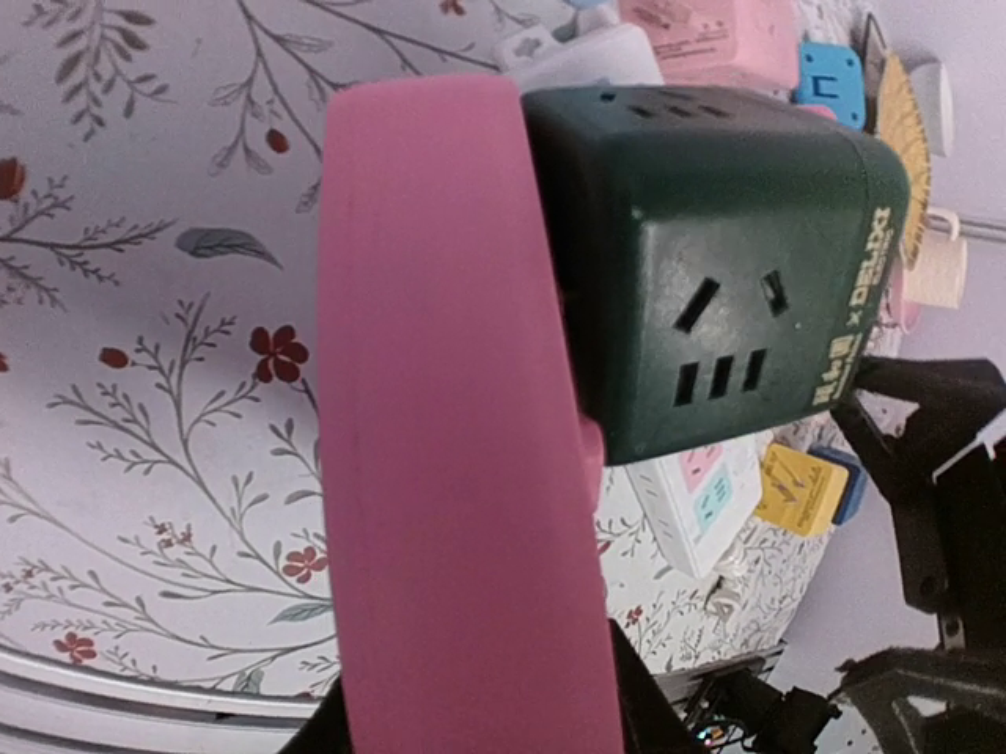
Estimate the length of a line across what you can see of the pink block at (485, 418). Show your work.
Physical size ~ 2.8 cm
Edges: (322, 437), (575, 409)
Size in pixels = sqrt((575 - 322)**2 + (437 - 409)**2) = 255 px
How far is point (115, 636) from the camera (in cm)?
13.5
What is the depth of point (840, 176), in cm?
6.3
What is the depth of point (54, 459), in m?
0.117
